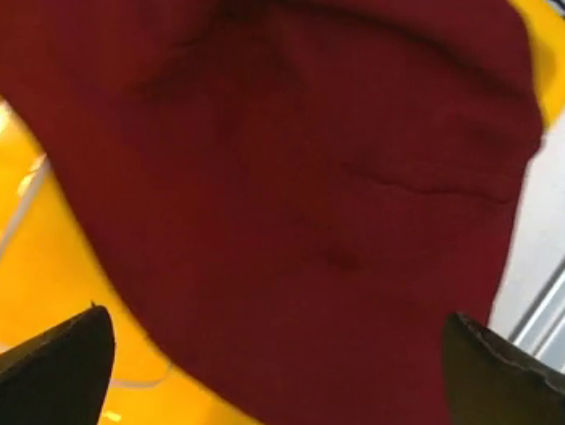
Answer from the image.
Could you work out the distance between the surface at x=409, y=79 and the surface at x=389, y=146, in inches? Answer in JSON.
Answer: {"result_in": 1.0}
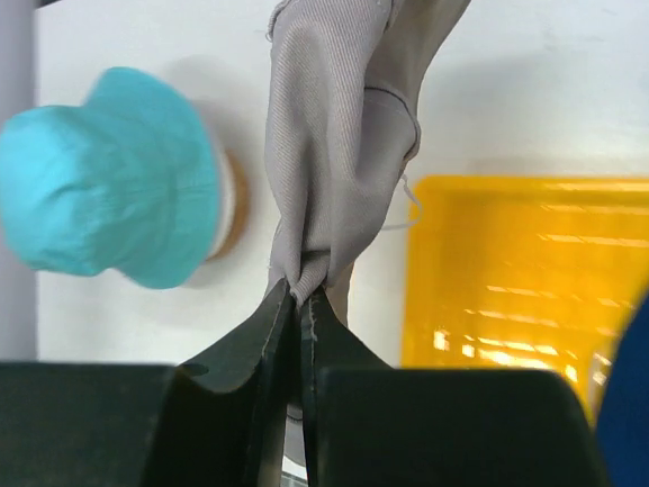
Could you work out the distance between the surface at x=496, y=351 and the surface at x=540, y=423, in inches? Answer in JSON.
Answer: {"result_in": 16.1}
